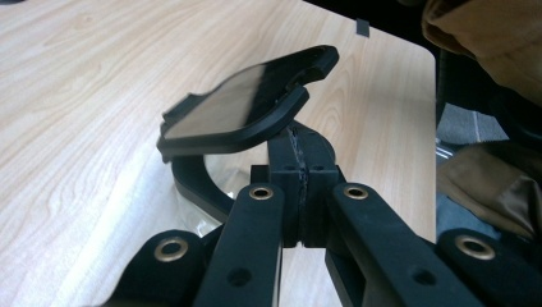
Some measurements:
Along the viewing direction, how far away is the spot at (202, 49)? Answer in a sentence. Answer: The camera sees the spot at (202, 49) at a depth of 0.325 m.
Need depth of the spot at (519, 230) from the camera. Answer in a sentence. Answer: The estimated depth of the spot at (519, 230) from the camera is 0.322 m.
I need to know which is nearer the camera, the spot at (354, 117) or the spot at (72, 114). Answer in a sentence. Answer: Of the two, the spot at (354, 117) and the spot at (72, 114), the one nearest the camera is the spot at (72, 114).
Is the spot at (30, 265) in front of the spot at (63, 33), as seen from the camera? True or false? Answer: true
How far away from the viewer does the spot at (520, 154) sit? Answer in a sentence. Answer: The spot at (520, 154) is at a depth of 0.324 m.
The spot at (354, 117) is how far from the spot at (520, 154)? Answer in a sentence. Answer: A straight line from the spot at (520, 154) to the spot at (354, 117) would be 0.207 m long.
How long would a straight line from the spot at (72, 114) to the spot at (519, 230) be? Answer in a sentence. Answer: The distance from the spot at (72, 114) to the spot at (519, 230) is 0.486 m.
